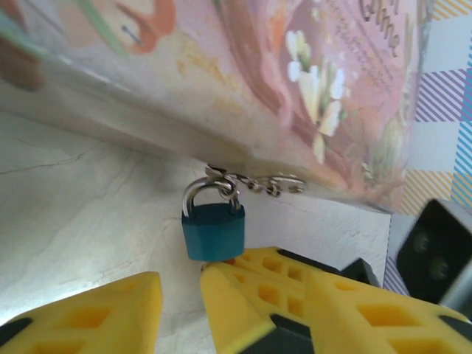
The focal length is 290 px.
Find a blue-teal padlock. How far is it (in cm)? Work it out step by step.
Position in the image: (214, 226)
Edge pixels: (181, 219), (244, 219)
Size in the image = 244 - 181 = 63 px
Physical size ≈ 2.5 cm
Distance from the camera = focal length × physical size / size in the image = 290 × 2.5 / 63 = 11.5 cm
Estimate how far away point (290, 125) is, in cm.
7.4
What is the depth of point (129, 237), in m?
0.14
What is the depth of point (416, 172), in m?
0.54
